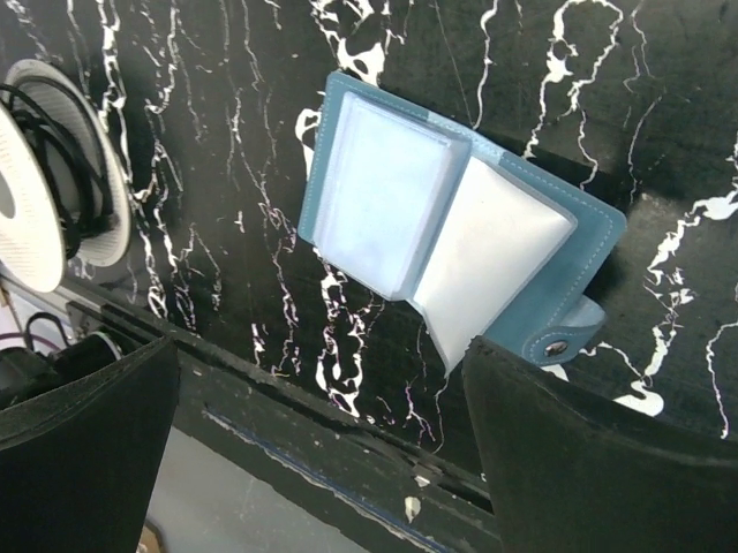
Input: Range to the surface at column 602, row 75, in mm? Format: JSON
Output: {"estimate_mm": 201}
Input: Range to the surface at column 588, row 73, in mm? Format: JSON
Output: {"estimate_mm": 203}
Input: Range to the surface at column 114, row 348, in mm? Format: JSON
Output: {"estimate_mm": 531}
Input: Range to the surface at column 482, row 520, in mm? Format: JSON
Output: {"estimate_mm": 346}
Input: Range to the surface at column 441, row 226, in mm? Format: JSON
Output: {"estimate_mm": 252}
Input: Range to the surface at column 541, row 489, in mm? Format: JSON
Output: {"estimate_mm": 98}
